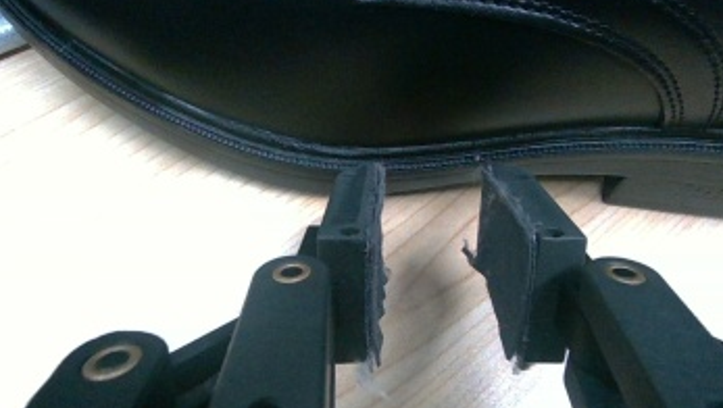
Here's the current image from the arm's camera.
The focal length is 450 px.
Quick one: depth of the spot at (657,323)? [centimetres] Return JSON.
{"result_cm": 5.8}
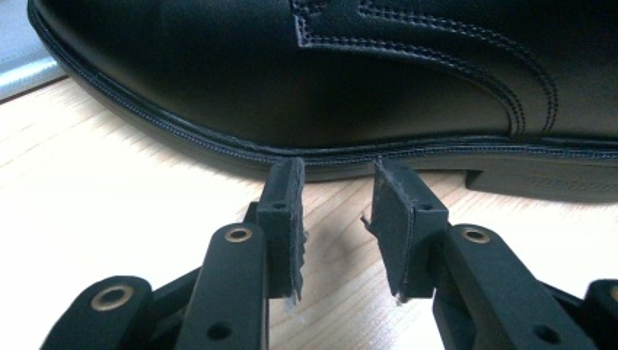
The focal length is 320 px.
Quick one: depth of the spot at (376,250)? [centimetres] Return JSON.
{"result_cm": 12.7}
